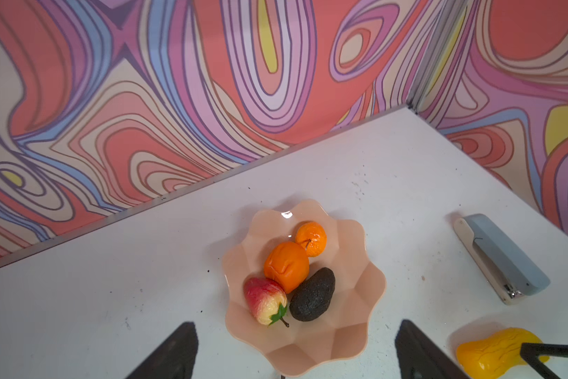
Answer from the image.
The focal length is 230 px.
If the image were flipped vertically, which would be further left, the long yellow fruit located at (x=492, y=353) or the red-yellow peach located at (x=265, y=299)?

the red-yellow peach

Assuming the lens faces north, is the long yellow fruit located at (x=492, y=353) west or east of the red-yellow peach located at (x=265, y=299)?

east

